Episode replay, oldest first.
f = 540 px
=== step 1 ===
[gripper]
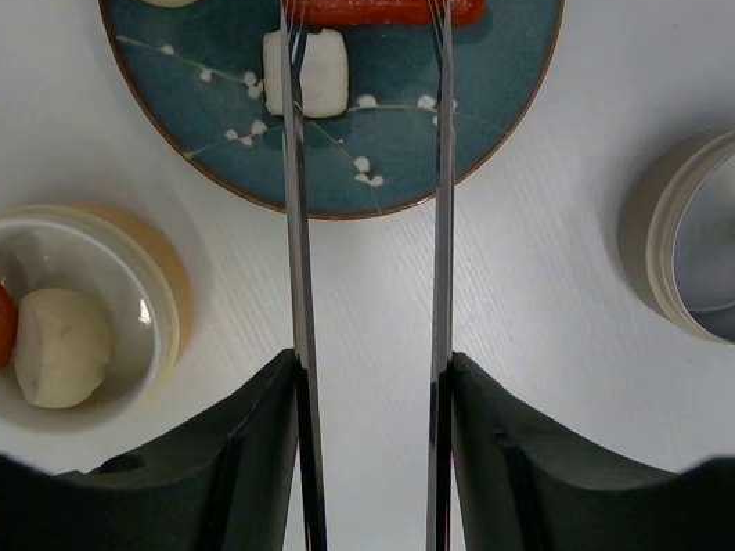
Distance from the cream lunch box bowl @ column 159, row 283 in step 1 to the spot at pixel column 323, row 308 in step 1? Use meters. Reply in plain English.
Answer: The estimated distance from the cream lunch box bowl @ column 159, row 283 in step 1 to the spot at pixel column 323, row 308 in step 1 is 0.092 meters.
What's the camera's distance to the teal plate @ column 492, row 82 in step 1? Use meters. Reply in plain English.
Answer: Along the camera's viewing axis, the teal plate @ column 492, row 82 in step 1 is 0.273 meters out.
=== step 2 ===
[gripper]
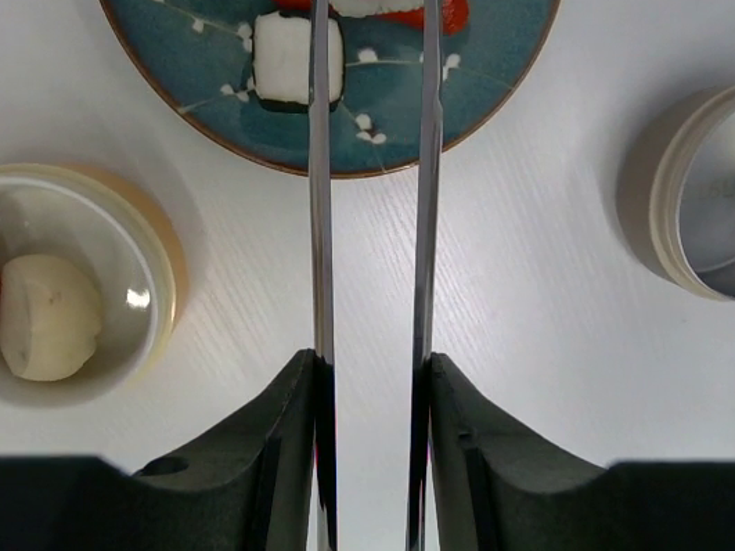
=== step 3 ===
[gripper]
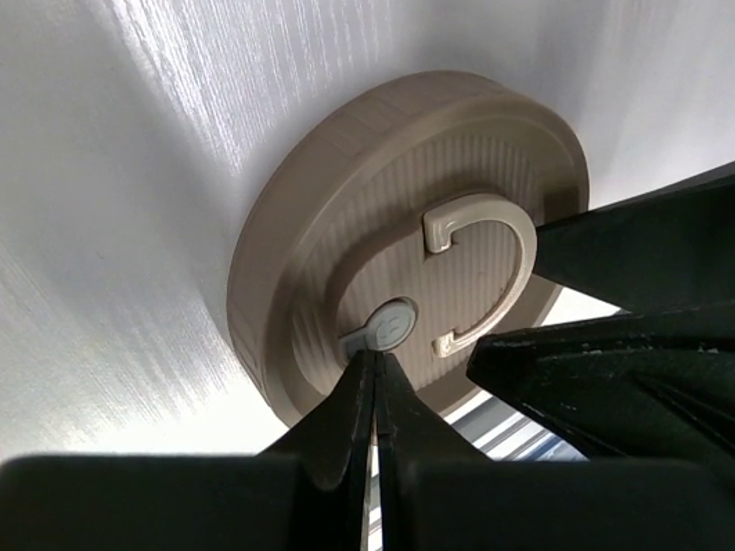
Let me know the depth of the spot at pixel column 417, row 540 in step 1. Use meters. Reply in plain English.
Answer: The estimated depth of the spot at pixel column 417, row 540 in step 1 from the camera is 0.356 meters.
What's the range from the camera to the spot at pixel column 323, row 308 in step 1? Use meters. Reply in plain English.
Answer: By my estimate, the spot at pixel column 323, row 308 in step 1 is 0.316 meters from the camera.
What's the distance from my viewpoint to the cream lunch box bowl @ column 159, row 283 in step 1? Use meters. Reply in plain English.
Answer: The z-distance from the camera to the cream lunch box bowl @ column 159, row 283 in step 1 is 0.266 meters.
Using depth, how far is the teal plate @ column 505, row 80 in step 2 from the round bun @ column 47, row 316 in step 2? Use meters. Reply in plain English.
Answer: Measured point to point, the teal plate @ column 505, row 80 in step 2 and the round bun @ column 47, row 316 in step 2 are 0.238 meters apart.
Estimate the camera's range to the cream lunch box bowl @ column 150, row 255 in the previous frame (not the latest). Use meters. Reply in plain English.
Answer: Relative to the camera, the cream lunch box bowl @ column 150, row 255 in the previous frame (not the latest) sits at a depth of 0.247 meters.
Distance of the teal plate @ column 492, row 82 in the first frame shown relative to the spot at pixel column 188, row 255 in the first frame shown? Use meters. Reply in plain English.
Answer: Straight-line distance, the spot at pixel column 188, row 255 in the first frame shown to the teal plate @ column 492, row 82 in the first frame shown: 0.188 meters.
